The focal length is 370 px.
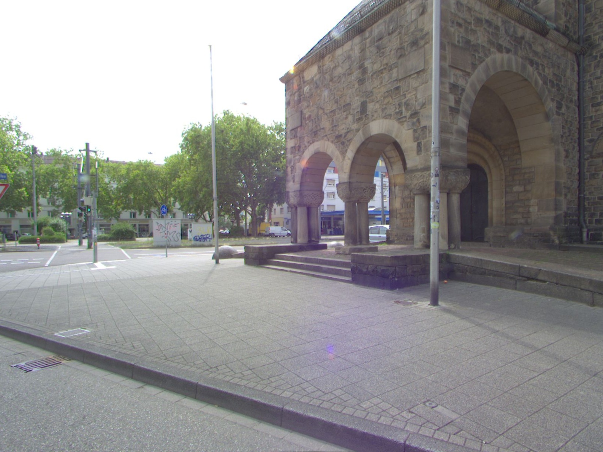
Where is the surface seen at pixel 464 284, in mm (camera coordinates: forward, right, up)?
(7682, 3441, -1178)

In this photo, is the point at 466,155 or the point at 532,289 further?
the point at 466,155

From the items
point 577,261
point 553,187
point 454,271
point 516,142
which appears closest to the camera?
point 454,271

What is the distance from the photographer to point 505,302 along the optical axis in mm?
5989

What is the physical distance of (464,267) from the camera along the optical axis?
7.74 m

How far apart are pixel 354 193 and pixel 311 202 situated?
109 inches

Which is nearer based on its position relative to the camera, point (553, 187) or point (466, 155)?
point (466, 155)

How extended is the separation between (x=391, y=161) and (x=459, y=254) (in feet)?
29.8

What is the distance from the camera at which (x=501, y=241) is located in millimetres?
12347

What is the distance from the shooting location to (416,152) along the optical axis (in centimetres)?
882

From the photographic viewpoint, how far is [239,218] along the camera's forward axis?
72.7 meters

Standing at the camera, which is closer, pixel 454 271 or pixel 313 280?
pixel 454 271

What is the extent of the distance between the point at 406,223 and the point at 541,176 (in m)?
5.69

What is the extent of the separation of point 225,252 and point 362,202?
8.15 metres

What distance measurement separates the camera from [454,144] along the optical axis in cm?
841

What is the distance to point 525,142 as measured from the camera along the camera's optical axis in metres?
11.6

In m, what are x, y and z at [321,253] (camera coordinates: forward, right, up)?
(12.11, 0.67, -0.87)

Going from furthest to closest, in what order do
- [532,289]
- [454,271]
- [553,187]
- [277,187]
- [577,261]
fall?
[277,187] → [553,187] → [577,261] → [454,271] → [532,289]

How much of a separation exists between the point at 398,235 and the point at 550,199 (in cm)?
625

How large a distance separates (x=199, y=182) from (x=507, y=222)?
53.6m

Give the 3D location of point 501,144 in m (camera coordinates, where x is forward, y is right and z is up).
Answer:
(12.45, 6.83, 2.67)

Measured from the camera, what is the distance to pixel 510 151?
39.9ft

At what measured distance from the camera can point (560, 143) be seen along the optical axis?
11111 mm
